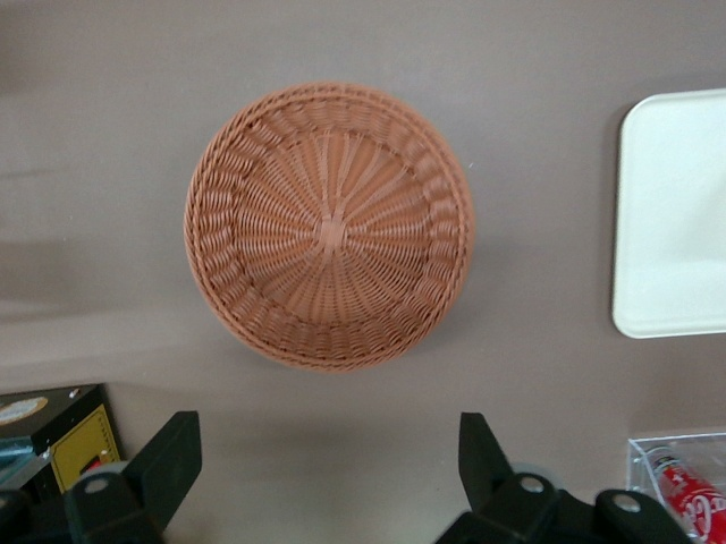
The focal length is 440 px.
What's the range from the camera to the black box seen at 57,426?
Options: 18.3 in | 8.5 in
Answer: 18.3 in
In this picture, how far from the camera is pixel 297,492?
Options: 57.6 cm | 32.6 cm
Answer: 57.6 cm
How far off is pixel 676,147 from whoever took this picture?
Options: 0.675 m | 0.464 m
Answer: 0.464 m
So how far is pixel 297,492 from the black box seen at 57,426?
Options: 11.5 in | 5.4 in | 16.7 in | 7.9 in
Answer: 11.5 in
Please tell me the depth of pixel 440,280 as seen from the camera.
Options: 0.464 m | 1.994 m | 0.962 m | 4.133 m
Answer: 0.464 m
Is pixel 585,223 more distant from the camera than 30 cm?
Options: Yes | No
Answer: Yes
